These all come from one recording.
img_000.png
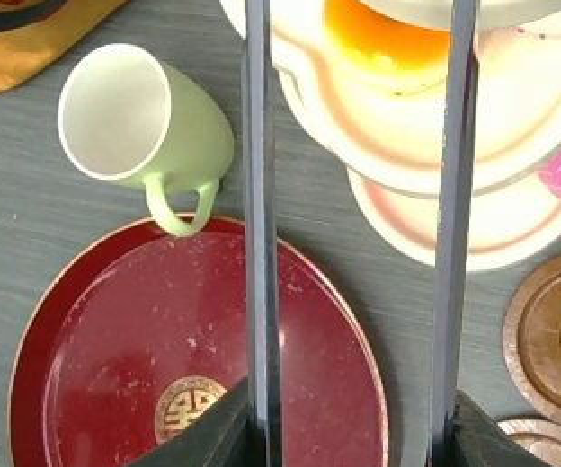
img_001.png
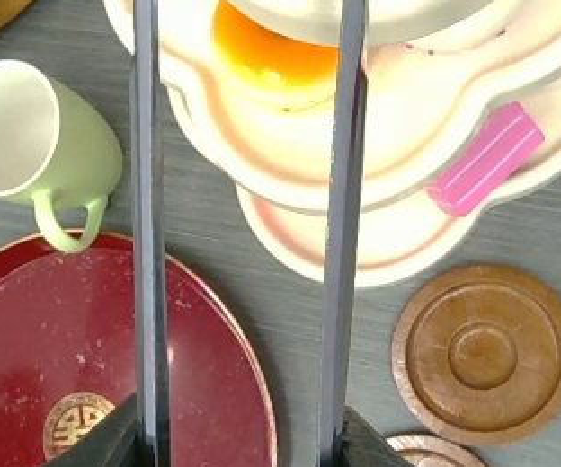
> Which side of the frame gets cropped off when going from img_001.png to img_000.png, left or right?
Right
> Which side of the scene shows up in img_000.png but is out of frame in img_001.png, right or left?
Left
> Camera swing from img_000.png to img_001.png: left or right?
Right
